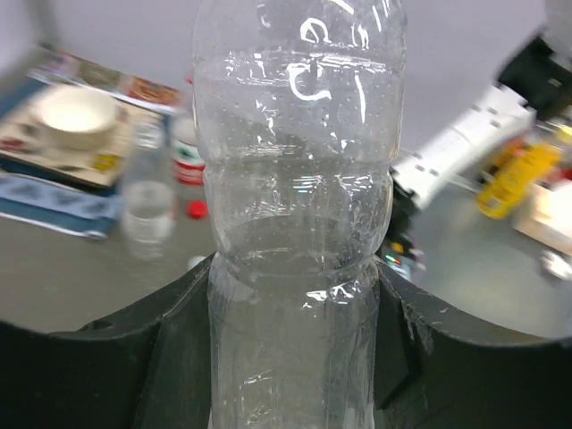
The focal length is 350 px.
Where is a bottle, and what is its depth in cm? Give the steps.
Location: (149, 203)
Edges: (122, 191), (172, 190)
Apparent span = √((172 − 122)² + (191 − 190)²) = 50 px
Actual span ≈ 5.7 cm
Distance from the camera = focal length × actual span ÷ apparent span = 350 × 5.7 ÷ 50 = 39.9 cm
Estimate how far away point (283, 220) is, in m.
0.09
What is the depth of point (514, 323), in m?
0.60
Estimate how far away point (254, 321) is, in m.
0.10
